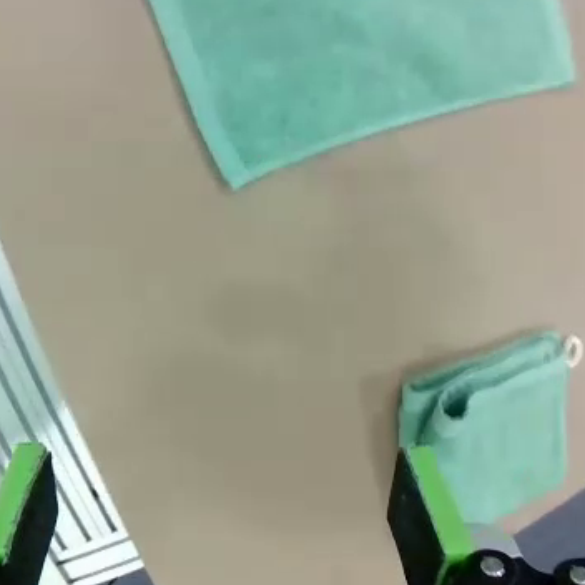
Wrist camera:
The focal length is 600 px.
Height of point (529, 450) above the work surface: 0.9 inches
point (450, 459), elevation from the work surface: 0.9 inches
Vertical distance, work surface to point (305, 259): 0.0 inches
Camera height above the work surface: 15.7 inches
